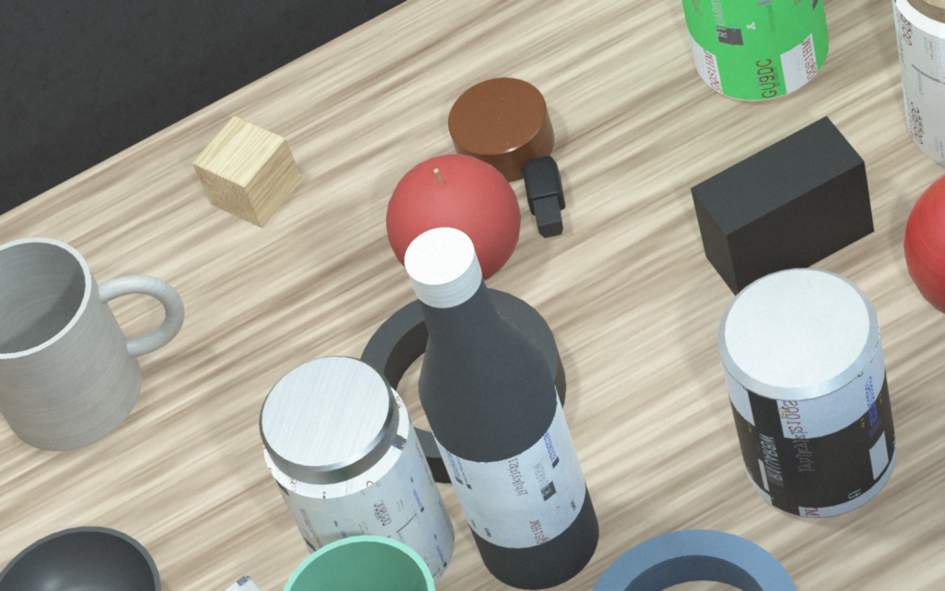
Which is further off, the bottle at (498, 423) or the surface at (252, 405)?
The surface at (252, 405).
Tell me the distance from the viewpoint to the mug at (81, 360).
Approx. 1.37 m.
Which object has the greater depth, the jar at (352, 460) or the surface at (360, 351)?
The surface at (360, 351).
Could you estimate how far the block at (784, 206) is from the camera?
Approx. 1.34 m.
